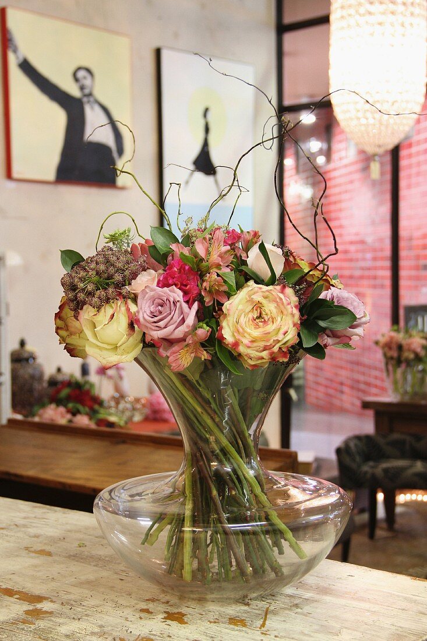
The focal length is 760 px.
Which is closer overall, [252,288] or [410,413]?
[252,288]

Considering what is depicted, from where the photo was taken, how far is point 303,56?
575cm

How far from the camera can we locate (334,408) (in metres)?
5.79

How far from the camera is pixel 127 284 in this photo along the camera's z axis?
0.87m

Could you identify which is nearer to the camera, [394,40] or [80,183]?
[394,40]

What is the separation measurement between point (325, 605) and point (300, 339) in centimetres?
32

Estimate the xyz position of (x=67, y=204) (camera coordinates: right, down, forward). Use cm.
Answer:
(-82, -65, 427)

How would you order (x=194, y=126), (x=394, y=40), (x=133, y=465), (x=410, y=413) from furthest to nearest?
(x=194, y=126)
(x=410, y=413)
(x=394, y=40)
(x=133, y=465)

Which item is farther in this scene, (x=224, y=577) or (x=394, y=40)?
(x=394, y=40)

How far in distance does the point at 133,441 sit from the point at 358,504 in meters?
2.33

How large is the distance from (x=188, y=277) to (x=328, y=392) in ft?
16.7

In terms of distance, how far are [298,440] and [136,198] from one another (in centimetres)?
234

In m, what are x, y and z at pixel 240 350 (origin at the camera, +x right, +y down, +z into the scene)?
(0.03, 0.03, 0.81)

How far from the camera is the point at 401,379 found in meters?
4.28

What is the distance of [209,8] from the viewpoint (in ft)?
17.1

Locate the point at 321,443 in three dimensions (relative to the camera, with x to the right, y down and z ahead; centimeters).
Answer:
(82, 93, 578)

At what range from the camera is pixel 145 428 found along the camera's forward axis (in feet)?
12.1

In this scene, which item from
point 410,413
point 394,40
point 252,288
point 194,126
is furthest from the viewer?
point 194,126

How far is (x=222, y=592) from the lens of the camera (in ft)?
2.86

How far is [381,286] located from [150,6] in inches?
97.8

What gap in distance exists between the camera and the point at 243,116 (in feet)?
17.8

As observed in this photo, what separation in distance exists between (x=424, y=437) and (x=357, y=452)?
0.38m

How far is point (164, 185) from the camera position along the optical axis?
4.91 m
